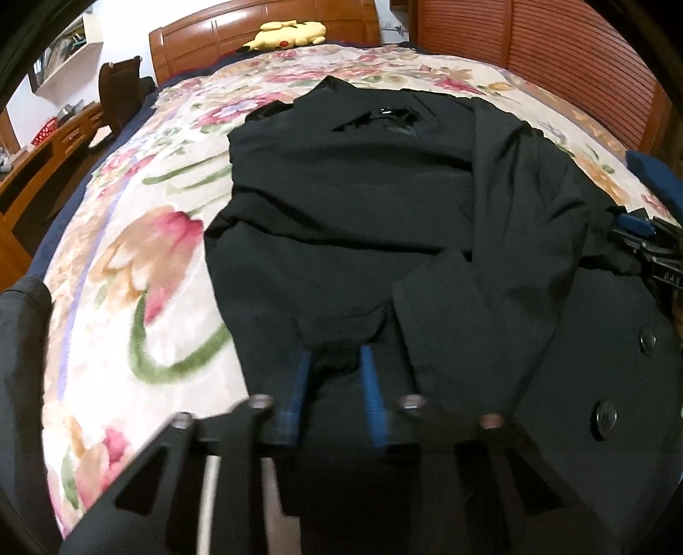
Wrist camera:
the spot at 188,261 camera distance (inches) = 7.2
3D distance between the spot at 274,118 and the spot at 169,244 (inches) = 8.4
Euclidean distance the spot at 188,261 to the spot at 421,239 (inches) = 6.8
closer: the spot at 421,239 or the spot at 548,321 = spot at 548,321
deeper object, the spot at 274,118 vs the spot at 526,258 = spot at 274,118
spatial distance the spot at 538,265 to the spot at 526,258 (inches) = 0.4
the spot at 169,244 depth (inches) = 7.7
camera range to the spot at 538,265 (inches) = 5.2
